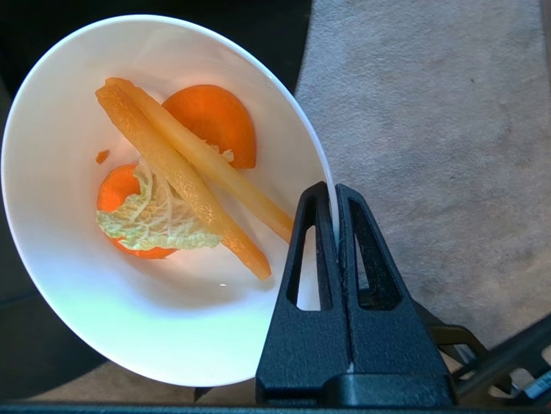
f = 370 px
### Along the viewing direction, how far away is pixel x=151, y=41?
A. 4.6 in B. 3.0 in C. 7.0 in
A

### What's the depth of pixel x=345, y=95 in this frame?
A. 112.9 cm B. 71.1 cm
B

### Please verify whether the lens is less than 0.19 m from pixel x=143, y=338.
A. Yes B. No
A

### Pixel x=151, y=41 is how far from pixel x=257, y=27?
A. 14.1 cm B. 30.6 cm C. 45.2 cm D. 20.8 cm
D

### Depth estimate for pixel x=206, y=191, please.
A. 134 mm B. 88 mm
A

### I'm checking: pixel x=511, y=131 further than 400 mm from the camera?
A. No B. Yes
B

